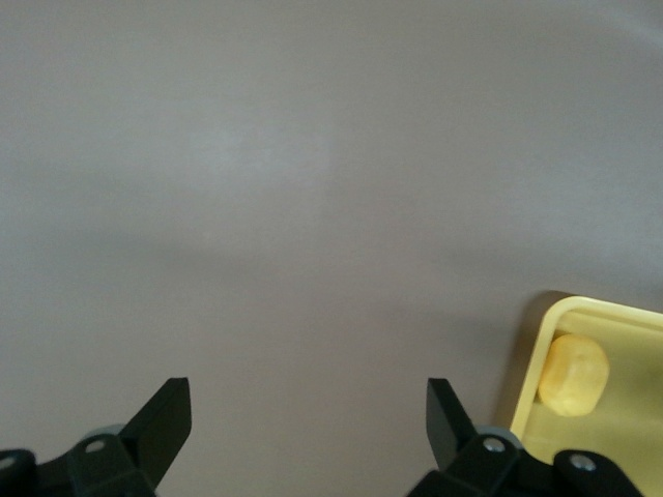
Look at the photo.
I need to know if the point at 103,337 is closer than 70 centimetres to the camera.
Yes
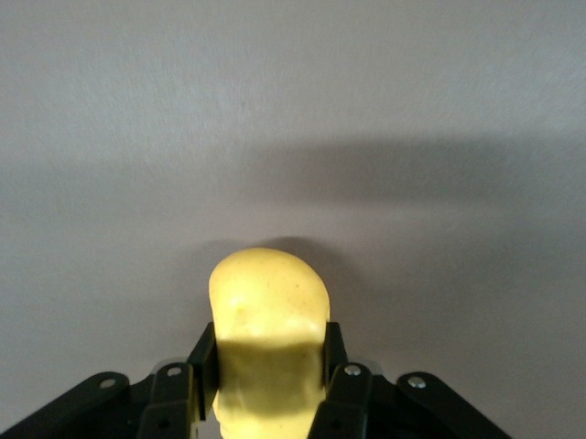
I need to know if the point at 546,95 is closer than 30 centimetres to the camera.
Yes
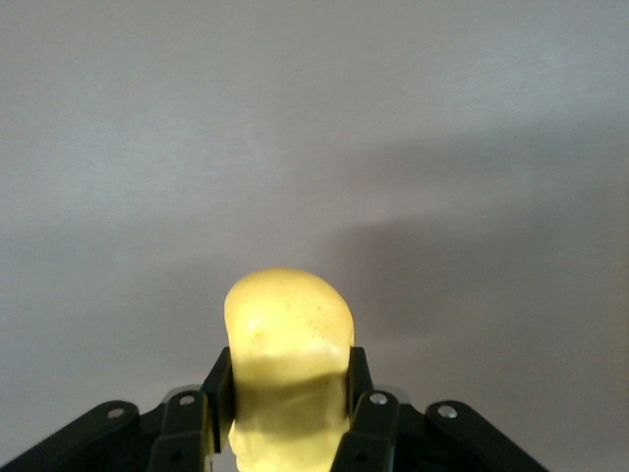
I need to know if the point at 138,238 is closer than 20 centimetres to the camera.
No
